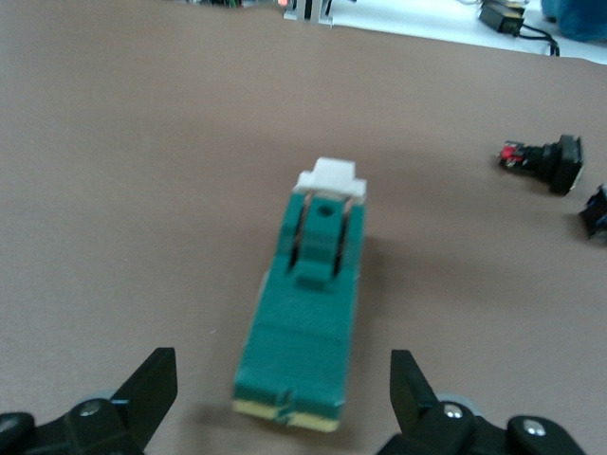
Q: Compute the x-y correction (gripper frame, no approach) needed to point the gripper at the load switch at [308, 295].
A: Right: 0.011 metres and up: 0.031 metres.
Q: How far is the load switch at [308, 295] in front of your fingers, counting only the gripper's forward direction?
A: 0.013 metres.
